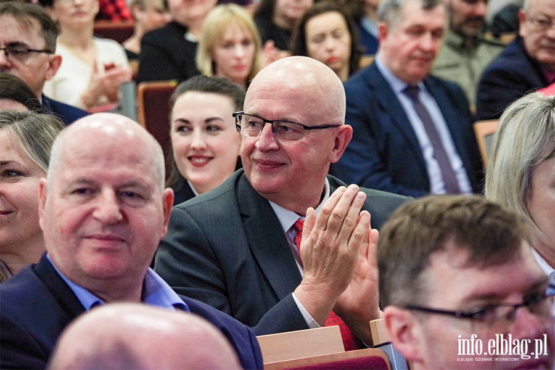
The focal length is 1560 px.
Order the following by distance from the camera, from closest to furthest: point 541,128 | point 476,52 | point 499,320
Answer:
point 499,320
point 541,128
point 476,52

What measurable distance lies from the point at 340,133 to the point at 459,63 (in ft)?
15.9

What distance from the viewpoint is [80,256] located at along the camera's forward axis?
3242 mm

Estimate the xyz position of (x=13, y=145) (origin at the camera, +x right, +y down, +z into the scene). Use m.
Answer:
(-0.79, -0.12, 4.69)

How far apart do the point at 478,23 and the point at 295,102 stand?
5.30 metres

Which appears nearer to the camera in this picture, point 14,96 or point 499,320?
point 499,320

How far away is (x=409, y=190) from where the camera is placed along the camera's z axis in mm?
7230

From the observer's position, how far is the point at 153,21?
10687mm

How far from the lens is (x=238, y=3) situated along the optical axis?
12102 millimetres

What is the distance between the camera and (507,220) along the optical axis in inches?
114

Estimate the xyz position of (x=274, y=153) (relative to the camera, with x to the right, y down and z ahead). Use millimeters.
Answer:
(-9, -99, 4957)

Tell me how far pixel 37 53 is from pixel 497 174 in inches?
102

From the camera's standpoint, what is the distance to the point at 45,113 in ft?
17.3

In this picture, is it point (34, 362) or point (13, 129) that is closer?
point (34, 362)

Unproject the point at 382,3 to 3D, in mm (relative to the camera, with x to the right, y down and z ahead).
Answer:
(563, -972, 8367)

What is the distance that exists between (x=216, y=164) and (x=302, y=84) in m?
1.58

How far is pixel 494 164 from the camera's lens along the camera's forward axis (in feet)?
15.5

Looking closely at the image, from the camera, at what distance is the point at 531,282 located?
9.32 ft

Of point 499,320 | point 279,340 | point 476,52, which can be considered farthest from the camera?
point 476,52

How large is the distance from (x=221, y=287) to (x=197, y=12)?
210 inches

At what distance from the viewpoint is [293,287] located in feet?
15.3

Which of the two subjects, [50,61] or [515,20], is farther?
[515,20]

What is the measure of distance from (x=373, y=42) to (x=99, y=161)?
314 inches
